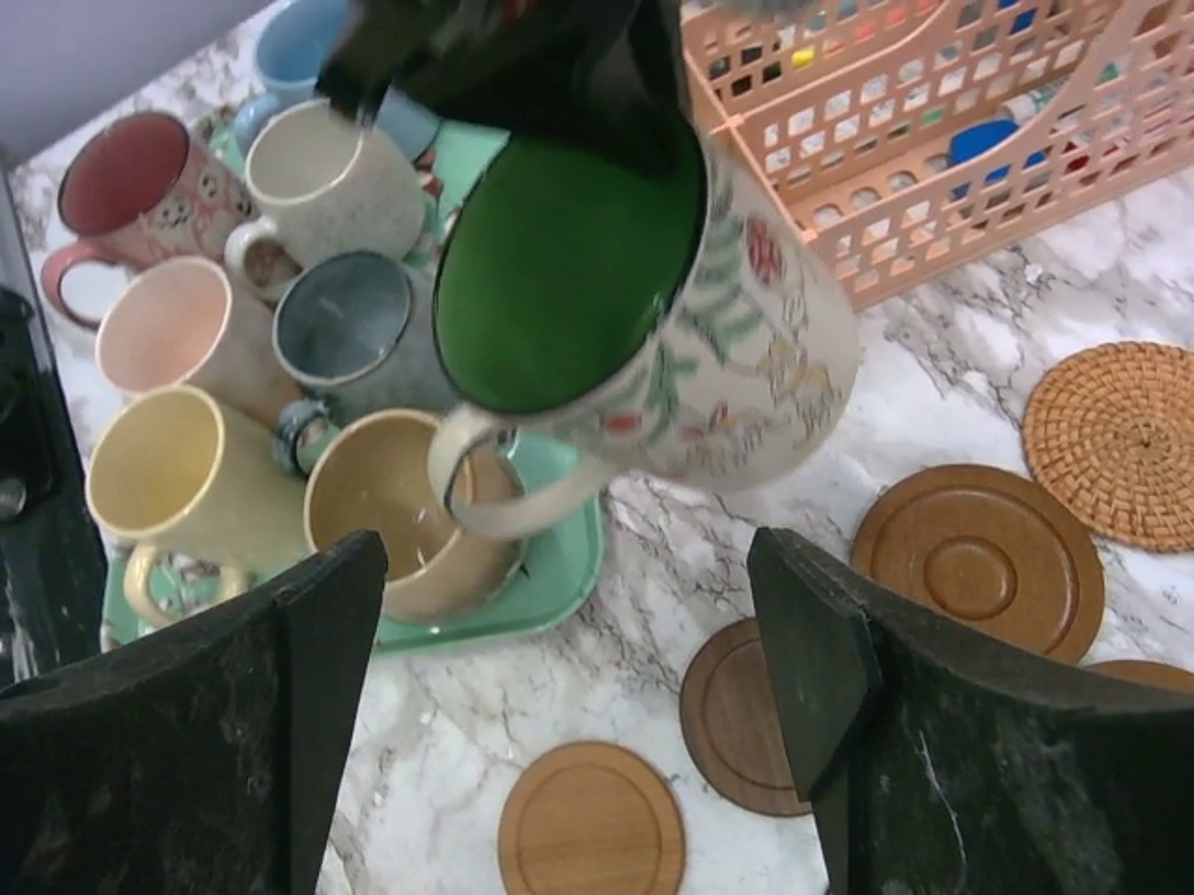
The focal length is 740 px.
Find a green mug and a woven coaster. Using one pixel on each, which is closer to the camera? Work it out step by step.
Green mug: at (691, 364), depth ~ 19.7 cm
Woven coaster: at (1109, 420), depth ~ 35.7 cm
Depths: 19.7 < 35.7
Closer: green mug
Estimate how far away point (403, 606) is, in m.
0.328
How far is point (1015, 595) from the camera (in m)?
0.336
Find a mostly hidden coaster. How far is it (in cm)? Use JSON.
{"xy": [972, 541], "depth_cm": 35.0}
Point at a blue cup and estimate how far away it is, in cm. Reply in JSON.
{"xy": [301, 36], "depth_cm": 50.0}
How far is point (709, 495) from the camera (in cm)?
39.4
